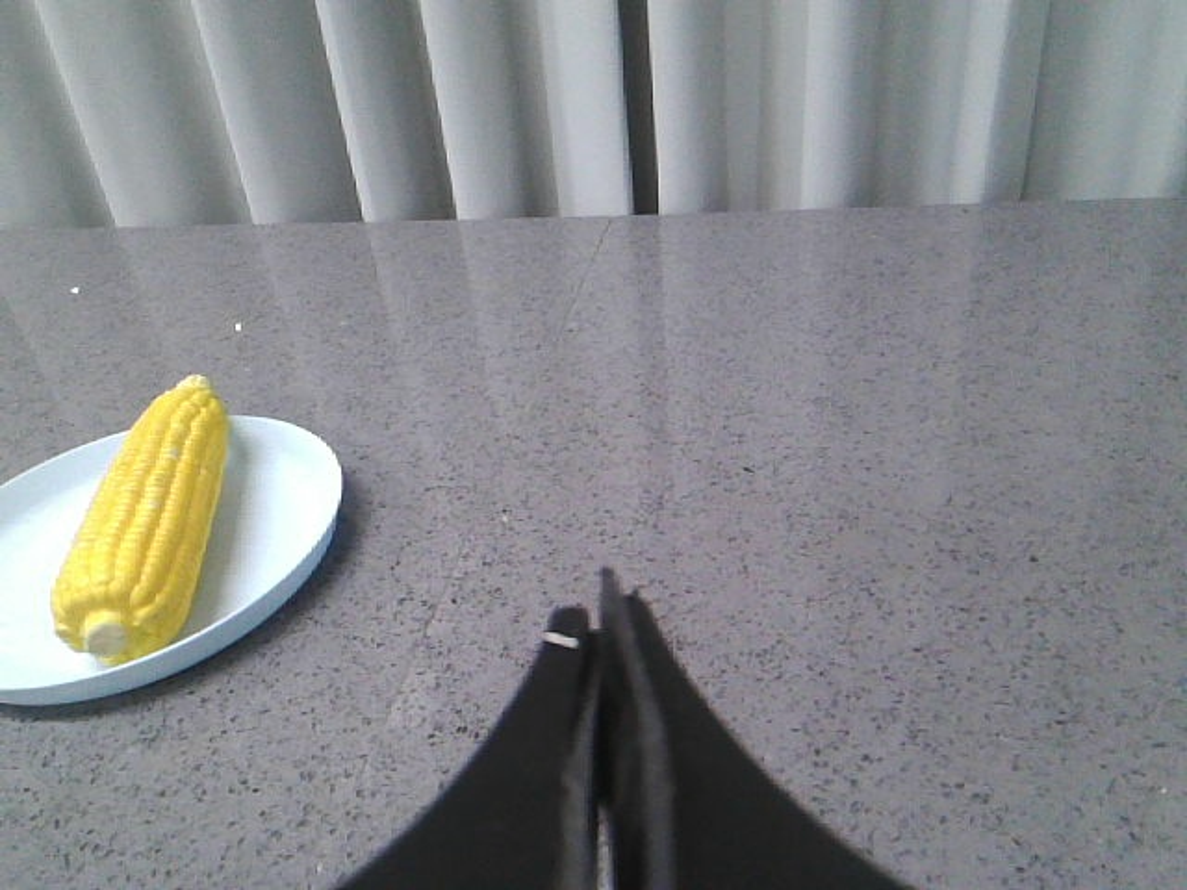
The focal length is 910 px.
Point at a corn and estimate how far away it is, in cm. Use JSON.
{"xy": [147, 518], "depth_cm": 37.2}
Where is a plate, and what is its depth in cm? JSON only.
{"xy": [280, 503], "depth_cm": 44.0}
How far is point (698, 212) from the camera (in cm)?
75.0
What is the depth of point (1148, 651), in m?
0.32
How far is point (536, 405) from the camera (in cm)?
50.5
